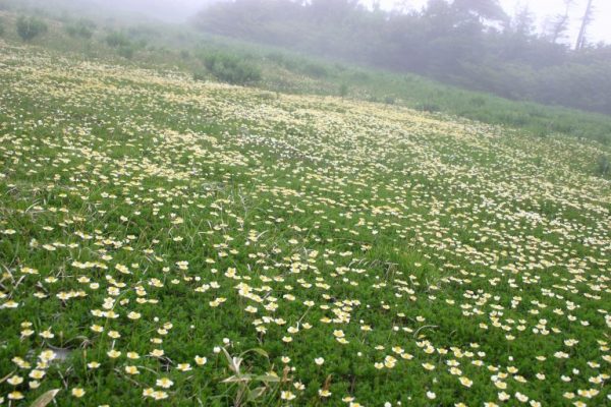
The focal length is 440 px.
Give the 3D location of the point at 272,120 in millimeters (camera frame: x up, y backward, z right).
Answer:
(3044, -16141, -1214)

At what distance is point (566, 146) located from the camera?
20125 millimetres

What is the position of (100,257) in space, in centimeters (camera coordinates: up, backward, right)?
(-62, -500, -233)

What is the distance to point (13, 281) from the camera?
4.21 m

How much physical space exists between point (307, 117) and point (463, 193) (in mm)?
8640

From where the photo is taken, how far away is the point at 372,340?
15.2 ft

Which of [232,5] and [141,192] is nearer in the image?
[141,192]

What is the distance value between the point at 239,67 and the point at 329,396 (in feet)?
77.3

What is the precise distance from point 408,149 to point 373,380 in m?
12.2

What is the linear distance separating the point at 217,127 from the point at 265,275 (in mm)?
8931

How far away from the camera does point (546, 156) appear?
17.6 metres

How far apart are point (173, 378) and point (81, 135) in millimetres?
8048

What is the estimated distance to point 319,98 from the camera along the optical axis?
24.8 meters

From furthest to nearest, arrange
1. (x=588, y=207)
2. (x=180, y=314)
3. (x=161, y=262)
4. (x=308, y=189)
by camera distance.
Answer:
(x=588, y=207) → (x=308, y=189) → (x=161, y=262) → (x=180, y=314)

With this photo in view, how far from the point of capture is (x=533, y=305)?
5859 millimetres

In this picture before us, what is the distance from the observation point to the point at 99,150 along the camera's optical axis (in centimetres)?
910

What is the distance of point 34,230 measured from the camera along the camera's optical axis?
538 cm

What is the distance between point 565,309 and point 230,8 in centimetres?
6456

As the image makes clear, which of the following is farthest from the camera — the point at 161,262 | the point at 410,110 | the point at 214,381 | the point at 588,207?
the point at 410,110

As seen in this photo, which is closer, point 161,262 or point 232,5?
point 161,262

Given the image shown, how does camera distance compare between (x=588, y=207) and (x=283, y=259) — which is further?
(x=588, y=207)

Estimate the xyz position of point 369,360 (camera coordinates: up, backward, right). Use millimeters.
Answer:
(-1529, -4277, 619)

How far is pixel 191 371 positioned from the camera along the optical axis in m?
3.75
